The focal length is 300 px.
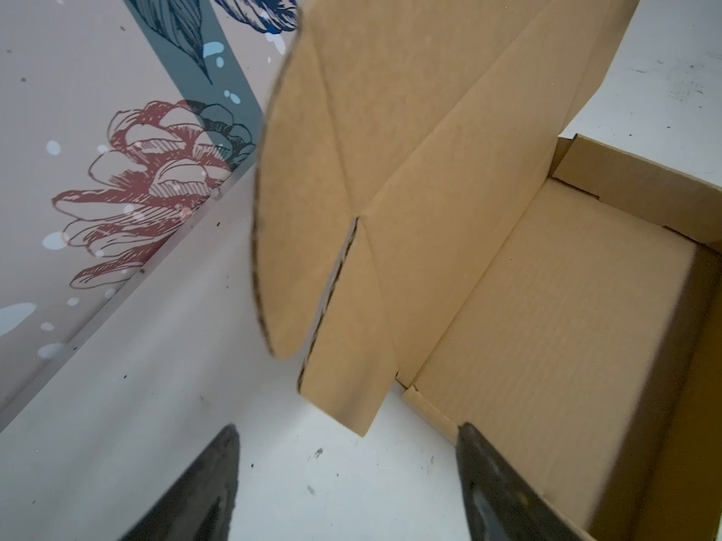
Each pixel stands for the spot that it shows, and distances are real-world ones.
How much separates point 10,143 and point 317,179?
0.332 meters

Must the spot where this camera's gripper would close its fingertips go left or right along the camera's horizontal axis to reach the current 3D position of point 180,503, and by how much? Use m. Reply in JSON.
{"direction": "left", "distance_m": 0.034}

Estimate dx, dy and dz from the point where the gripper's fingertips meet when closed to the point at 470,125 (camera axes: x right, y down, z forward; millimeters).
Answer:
(48, -103, 26)

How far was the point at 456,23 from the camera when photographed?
0.279ft

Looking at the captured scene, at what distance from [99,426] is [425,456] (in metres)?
0.286

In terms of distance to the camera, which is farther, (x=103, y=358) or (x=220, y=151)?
(x=220, y=151)

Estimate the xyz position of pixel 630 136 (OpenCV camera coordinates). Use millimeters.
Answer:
(309, -144, 363)

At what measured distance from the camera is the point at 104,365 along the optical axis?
0.948ft

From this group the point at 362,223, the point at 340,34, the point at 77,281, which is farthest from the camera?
the point at 77,281

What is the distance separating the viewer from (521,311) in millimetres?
282

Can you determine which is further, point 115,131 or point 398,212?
point 115,131

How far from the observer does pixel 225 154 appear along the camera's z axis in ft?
1.322

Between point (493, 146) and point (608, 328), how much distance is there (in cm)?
20.7

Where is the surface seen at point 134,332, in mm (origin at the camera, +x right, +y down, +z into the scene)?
(-233, 60, 302)

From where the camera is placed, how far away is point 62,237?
287mm

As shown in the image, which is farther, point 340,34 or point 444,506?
point 444,506

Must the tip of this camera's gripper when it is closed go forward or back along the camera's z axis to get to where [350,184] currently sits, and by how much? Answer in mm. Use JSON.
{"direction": "back", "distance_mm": 18}

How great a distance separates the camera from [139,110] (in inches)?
11.84

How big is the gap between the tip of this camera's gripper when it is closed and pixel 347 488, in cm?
17.3

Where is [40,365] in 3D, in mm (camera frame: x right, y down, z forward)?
(-344, 96, 311)

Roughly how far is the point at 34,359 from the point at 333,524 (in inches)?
13.61

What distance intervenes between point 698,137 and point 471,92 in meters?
0.421

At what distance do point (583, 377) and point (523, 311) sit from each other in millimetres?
62

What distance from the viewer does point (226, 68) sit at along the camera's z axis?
361 mm

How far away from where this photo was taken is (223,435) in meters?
0.087

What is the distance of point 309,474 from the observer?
0.239m

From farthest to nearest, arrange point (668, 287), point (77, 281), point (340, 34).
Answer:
point (77, 281) → point (668, 287) → point (340, 34)
